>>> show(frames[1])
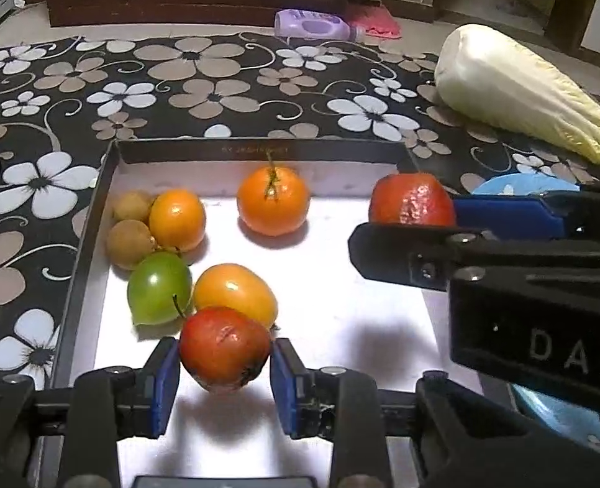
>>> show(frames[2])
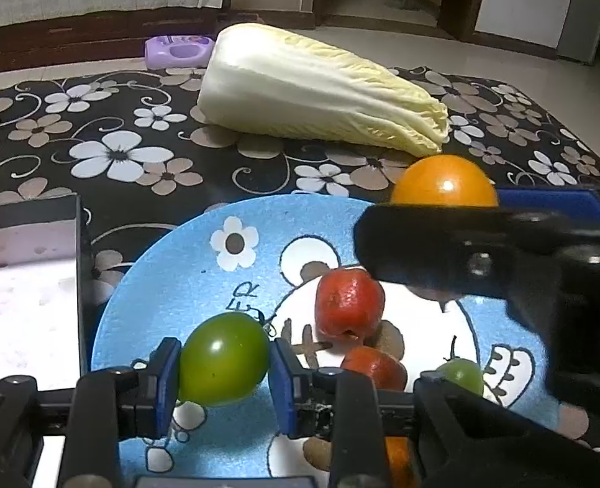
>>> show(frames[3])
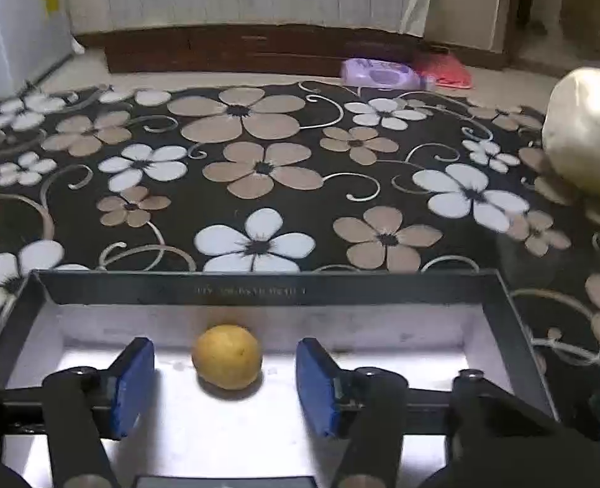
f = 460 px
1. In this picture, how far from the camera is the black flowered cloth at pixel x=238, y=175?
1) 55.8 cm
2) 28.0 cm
2)
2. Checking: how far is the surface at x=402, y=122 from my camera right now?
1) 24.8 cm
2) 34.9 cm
2)
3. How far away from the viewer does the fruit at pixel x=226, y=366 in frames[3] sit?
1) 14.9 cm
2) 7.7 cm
1)
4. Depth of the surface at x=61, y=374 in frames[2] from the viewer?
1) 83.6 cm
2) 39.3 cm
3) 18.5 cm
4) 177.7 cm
3)
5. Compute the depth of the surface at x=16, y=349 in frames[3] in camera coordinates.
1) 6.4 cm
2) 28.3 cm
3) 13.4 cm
3)
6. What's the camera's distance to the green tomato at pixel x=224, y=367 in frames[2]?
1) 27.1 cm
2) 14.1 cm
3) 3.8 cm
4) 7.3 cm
2)
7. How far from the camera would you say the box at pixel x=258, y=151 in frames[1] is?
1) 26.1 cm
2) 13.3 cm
1)
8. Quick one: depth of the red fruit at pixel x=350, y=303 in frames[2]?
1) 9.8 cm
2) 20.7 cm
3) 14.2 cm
2)
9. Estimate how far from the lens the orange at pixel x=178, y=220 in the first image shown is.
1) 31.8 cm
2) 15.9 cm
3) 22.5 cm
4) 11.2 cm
3)
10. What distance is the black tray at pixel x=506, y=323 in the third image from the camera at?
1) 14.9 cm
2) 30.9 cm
1)
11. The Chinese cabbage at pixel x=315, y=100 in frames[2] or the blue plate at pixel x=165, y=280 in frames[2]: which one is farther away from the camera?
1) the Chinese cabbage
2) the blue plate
1)
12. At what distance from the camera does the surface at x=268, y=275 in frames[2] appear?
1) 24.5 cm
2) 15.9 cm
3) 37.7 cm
1)
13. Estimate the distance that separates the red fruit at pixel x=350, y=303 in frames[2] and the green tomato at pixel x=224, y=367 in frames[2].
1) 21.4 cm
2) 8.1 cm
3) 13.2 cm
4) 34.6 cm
2)
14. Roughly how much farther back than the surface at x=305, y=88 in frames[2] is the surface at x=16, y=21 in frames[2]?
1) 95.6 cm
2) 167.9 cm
1)
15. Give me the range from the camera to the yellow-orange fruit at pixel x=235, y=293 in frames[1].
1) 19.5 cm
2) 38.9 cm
1)
